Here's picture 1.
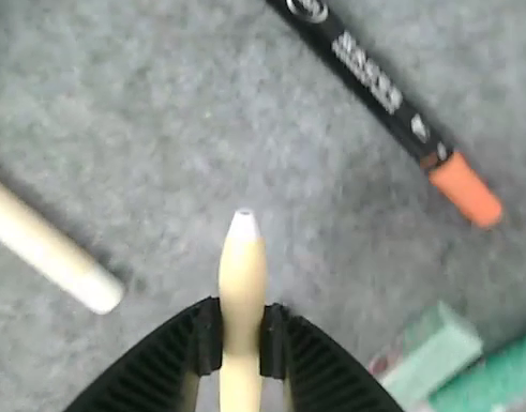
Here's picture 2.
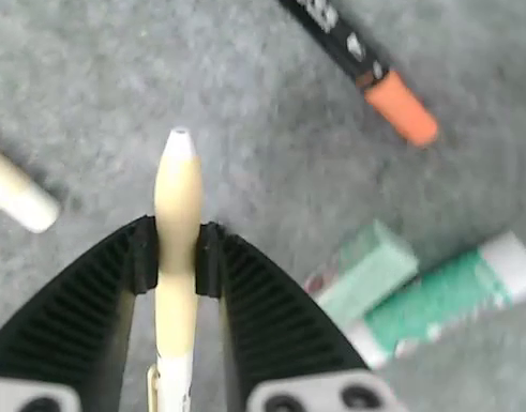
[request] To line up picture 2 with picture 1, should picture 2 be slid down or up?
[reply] down
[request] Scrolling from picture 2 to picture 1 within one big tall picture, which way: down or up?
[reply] up
